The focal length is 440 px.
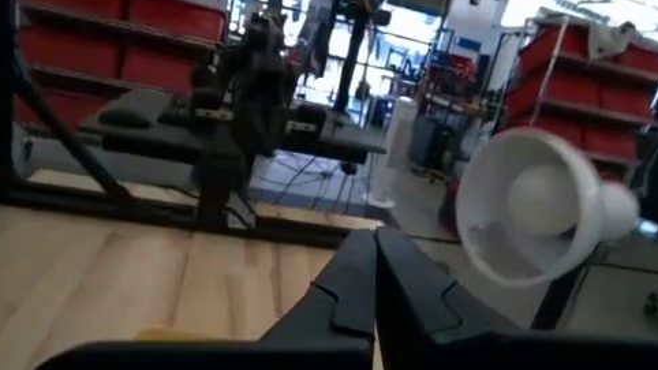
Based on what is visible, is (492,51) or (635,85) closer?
(635,85)

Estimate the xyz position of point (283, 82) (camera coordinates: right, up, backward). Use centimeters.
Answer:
(-6.3, 13.9, -59.9)

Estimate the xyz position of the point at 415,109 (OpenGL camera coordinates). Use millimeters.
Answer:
(891, 777, -4598)

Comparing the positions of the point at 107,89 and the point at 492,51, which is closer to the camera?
the point at 107,89

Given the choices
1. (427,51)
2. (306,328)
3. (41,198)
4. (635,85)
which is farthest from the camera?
(427,51)

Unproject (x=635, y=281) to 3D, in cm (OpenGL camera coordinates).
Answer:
(234.7, -74.3, -344.7)

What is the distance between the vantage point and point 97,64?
7.879ft

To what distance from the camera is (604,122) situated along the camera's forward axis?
11.414 feet

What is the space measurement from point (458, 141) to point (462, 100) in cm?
50.8

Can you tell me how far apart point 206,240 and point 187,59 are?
79.15 inches

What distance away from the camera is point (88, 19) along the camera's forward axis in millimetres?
2263

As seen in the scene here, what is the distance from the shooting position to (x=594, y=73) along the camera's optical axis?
325.3 cm

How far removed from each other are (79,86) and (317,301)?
2.770 meters

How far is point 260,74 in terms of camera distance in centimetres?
58.4

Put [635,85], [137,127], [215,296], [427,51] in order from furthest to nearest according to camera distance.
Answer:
[427,51] > [635,85] > [137,127] > [215,296]

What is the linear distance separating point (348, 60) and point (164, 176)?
75.8 cm

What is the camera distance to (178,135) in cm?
111.8

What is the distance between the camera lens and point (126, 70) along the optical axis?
244.7cm

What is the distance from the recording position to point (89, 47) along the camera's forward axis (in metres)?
2.360

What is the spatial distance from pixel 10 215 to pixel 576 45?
11.619 feet

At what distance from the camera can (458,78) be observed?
5.044m

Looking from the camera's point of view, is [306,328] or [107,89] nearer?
[306,328]

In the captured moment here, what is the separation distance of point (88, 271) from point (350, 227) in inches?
20.39
